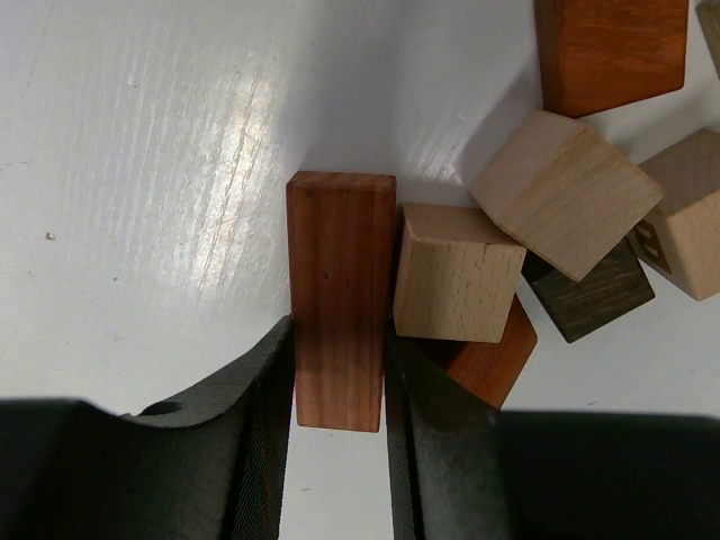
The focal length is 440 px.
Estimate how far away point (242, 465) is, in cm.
7.1
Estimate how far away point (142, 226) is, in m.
0.137
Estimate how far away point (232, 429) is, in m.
0.066
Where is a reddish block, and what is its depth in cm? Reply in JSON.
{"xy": [614, 50], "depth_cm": 10.3}
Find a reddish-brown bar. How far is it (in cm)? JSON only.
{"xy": [338, 293], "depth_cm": 12.9}
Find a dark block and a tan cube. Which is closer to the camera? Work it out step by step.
Dark block: at (591, 298), depth ~ 13.4 cm
Tan cube: at (458, 277), depth ~ 11.3 cm
Depths: 11.3 < 13.4
Answer: tan cube
